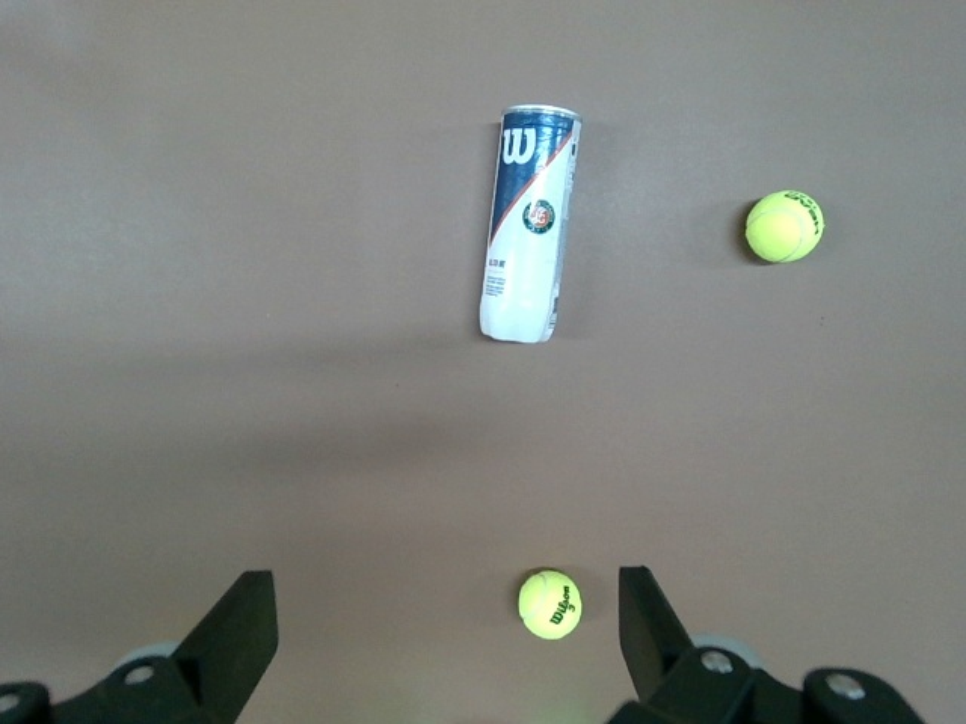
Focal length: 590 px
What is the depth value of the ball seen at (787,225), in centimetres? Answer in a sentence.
Measured from the camera, the ball seen at (787,225) is 52.6 cm away.
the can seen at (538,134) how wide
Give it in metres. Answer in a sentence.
The breadth of the can seen at (538,134) is about 0.071 m.
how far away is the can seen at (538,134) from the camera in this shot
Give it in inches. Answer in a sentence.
The distance from the camera to the can seen at (538,134) is 20.4 in.
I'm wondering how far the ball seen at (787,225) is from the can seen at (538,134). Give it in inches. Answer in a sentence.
A string stretched from the can seen at (538,134) to the ball seen at (787,225) would measure 9.4 in.
